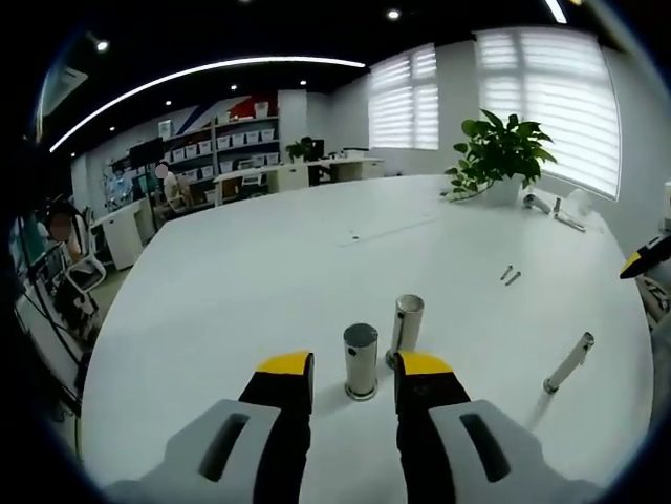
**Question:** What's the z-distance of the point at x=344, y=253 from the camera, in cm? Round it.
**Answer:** 35 cm

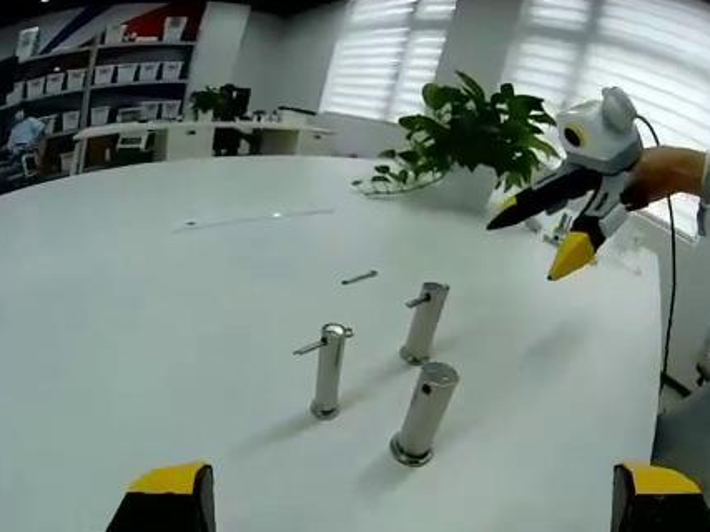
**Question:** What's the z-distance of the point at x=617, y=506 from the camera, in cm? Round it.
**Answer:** 7 cm

